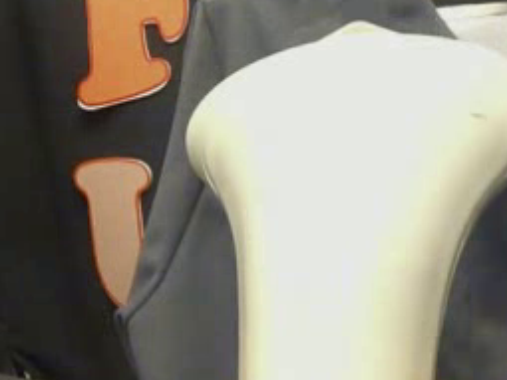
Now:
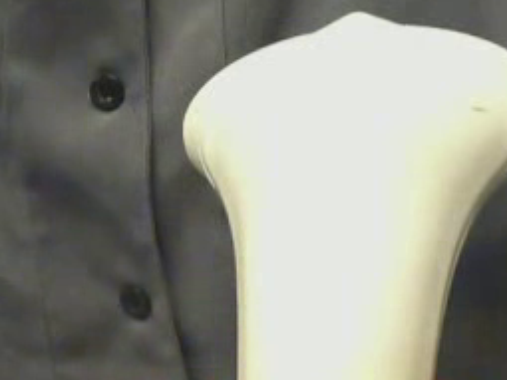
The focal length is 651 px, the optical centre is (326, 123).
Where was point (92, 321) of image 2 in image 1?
out of view
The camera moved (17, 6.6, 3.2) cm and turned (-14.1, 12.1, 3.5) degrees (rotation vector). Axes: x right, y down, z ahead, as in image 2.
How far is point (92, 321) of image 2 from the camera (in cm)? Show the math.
Same point in image 1: out of view, so can't triangulate
Depth by eye ≈ 28.7 cm
